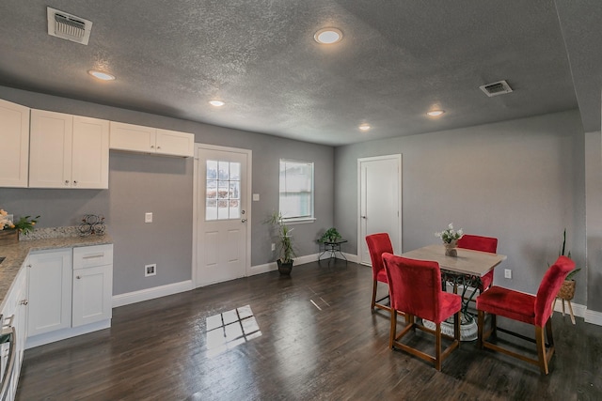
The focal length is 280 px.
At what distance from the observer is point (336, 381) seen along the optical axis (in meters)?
2.16

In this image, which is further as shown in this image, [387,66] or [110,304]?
[110,304]

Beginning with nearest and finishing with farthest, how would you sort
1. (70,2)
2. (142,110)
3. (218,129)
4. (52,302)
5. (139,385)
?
1. (70,2)
2. (139,385)
3. (52,302)
4. (142,110)
5. (218,129)

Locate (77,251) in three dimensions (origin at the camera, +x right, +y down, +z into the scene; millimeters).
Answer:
(-2152, 489, 2740)

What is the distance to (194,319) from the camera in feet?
10.5

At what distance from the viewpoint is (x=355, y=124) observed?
4.27 meters

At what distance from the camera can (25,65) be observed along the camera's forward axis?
2369 millimetres

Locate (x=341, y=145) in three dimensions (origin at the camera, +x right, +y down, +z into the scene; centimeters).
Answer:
(87, -118, 604)

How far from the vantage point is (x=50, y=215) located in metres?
3.09

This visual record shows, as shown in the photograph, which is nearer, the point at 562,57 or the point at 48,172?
the point at 562,57

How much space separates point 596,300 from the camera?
10.4 feet

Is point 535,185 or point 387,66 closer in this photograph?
point 387,66

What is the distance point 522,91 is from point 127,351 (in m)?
4.50

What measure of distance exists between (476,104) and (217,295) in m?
4.05

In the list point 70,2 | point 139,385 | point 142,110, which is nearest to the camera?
point 70,2

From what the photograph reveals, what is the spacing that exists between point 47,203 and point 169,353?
7.00 feet

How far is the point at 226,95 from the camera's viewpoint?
305cm

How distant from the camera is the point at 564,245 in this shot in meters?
3.50

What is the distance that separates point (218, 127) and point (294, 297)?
2.80m

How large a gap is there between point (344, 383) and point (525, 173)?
363 cm

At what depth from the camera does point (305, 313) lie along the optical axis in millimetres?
3383

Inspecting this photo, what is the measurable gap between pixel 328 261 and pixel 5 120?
507cm

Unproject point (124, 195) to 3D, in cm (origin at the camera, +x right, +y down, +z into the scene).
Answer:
(-223, -6, 359)
